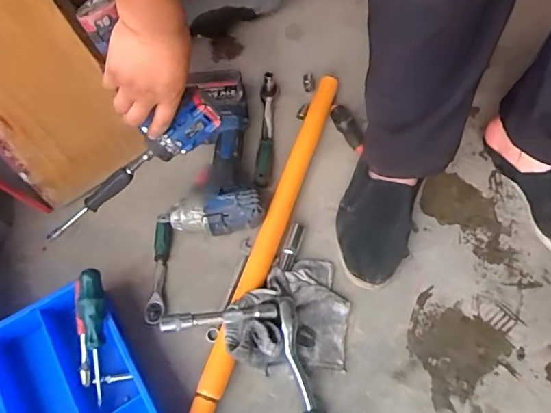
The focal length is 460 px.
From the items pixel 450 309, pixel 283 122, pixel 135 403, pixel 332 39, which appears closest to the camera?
pixel 135 403

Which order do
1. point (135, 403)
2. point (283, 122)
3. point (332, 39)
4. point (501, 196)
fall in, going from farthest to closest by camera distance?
1. point (332, 39)
2. point (283, 122)
3. point (501, 196)
4. point (135, 403)

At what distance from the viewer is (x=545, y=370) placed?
593mm

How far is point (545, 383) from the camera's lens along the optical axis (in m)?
0.587

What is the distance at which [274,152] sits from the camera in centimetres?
75.3

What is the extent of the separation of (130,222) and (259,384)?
317mm

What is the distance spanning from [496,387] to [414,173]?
29.2 centimetres

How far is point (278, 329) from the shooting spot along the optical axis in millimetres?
577

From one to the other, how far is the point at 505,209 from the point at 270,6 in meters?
0.549

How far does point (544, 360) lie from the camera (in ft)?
1.964

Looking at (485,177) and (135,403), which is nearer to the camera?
(135,403)

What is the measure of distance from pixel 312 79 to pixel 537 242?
1.454 ft

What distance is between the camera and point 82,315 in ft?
1.898

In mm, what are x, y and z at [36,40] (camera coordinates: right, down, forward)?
(-294, -205, 570)

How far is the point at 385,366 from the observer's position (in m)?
0.602

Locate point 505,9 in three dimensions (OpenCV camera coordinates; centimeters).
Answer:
(23.4, -20.0, 47.1)

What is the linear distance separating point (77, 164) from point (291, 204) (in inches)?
12.66

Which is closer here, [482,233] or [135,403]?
[135,403]

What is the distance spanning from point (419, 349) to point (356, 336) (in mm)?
84

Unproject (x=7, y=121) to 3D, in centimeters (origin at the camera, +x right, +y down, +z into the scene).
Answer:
(-34.6, -11.0, 59.8)

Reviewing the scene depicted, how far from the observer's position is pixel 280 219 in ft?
2.222

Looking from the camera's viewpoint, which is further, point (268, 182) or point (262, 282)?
point (268, 182)

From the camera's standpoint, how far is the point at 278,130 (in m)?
0.773
